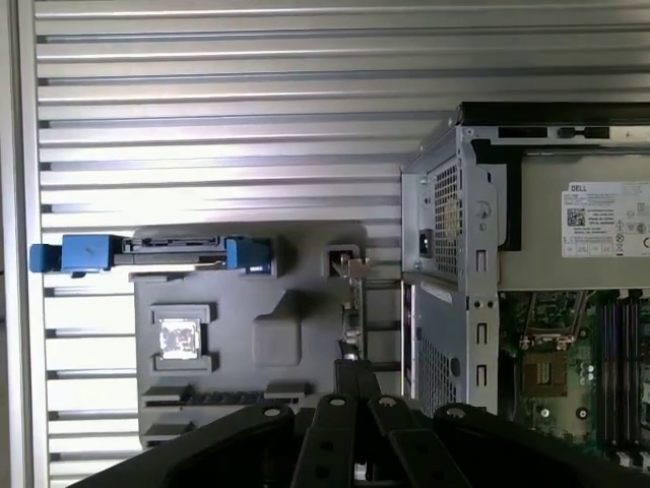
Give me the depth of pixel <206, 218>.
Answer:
38 cm.
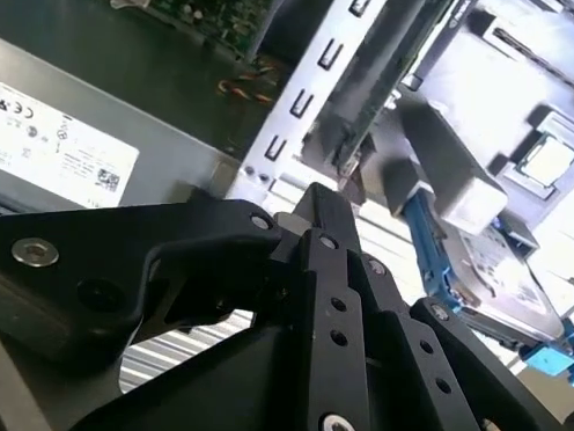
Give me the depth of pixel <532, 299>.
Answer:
30 cm.
